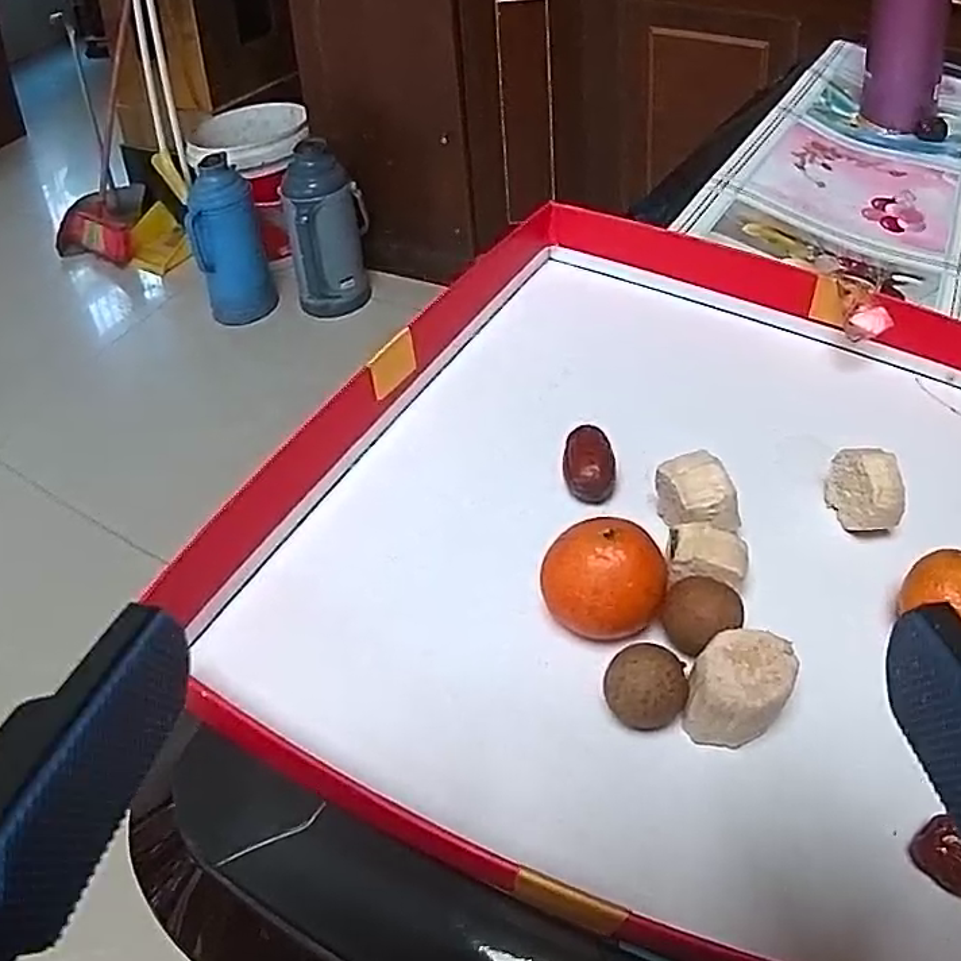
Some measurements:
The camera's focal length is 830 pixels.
If this photo were mirrored left to right, would the brown round fruit at <644, 683> end up on the right half? no
A vertical line starts at the photo's centre and slides sideways. To cross the brown round fruit at <644, 683> before reaching a side edge, which way should it slide, left or right? right
